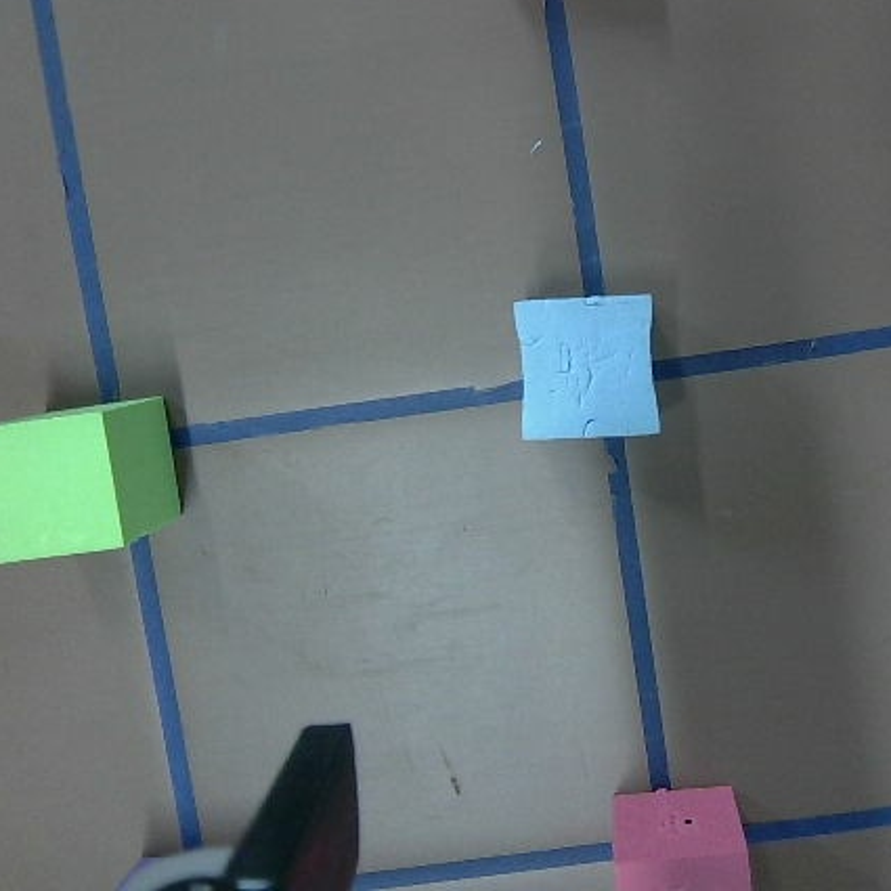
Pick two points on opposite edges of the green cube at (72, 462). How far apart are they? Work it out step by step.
Actual size ≈ 6.2 cm
Edges: (64, 412), (86, 551)
Apparent size = √((86 - 64)² + (551 - 412)²) = 141 px
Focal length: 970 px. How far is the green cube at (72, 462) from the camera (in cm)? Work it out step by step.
Distance from the camera = focal length · actual size / apparent size = 970 · 6.2 / 141 = 42.7 cm
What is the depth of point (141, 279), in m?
0.474
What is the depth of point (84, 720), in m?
0.496
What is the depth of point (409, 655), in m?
0.488
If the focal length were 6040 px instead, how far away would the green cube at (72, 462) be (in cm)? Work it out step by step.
Distance from the camera = focal length · actual size / apparent size = 6040 · 6.2 / 141 = 265.6 cm
